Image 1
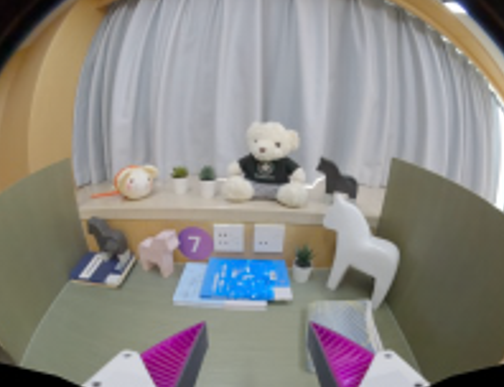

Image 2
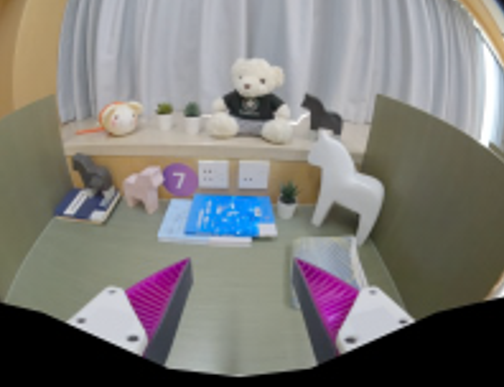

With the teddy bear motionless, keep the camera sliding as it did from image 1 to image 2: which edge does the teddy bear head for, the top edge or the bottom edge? the top edge
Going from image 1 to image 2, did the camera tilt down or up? down
